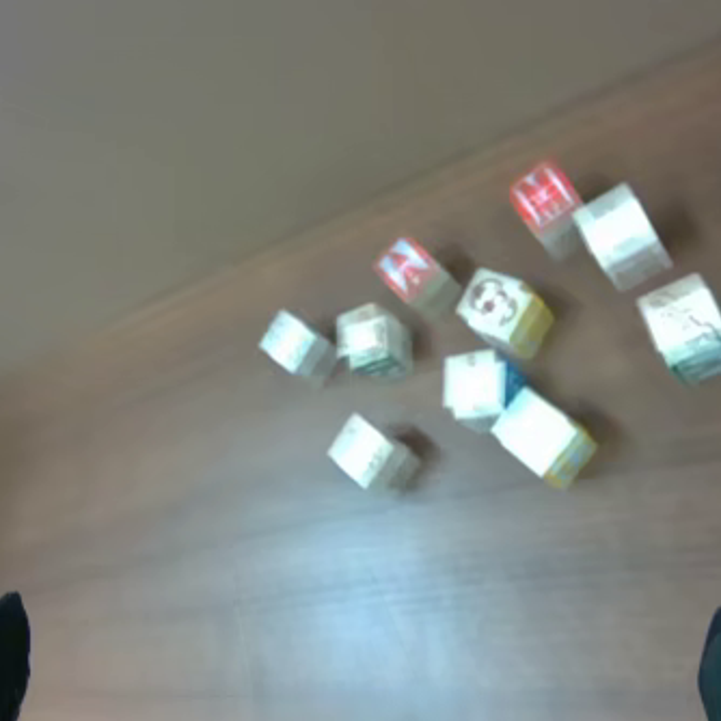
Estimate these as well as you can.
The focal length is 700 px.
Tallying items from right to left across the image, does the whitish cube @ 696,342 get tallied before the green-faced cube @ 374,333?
yes
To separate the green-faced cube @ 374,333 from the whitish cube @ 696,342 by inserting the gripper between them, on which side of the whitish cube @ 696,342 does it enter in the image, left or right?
left
